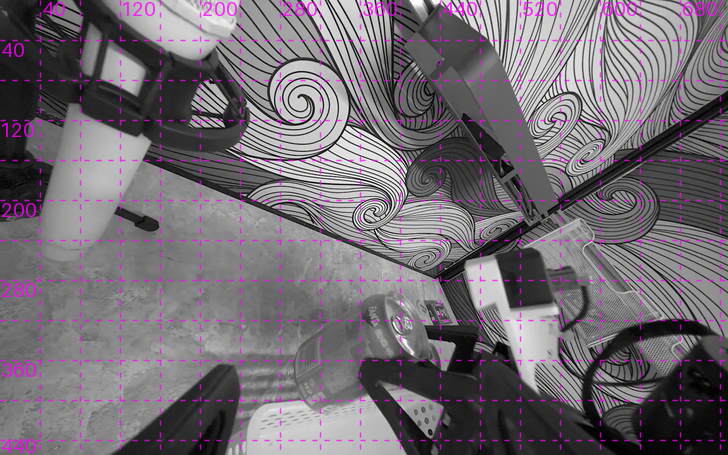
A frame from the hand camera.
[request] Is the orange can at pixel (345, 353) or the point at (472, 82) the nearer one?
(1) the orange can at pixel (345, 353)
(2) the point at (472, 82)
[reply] 1
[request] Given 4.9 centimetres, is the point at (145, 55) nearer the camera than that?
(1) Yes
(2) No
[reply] 2
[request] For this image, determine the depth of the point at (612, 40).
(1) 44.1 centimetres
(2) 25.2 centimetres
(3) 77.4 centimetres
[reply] 1
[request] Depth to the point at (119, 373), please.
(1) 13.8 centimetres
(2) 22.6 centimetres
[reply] 2
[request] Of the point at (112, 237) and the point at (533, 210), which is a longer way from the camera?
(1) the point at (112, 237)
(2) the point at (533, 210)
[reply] 2
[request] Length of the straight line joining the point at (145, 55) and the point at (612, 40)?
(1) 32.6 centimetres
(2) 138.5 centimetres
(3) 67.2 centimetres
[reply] 3
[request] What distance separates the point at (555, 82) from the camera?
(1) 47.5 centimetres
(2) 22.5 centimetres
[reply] 1
